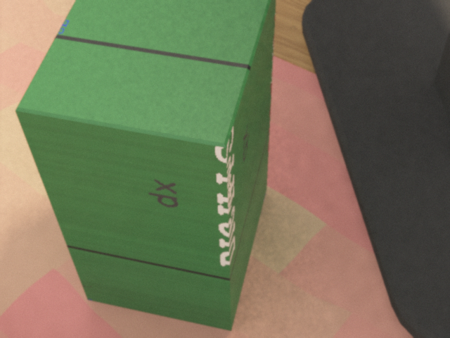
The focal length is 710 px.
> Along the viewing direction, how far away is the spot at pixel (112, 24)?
0.228 meters.
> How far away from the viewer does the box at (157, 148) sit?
0.206 meters.
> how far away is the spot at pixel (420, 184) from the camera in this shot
0.327 meters.
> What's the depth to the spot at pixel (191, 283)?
0.270 meters.
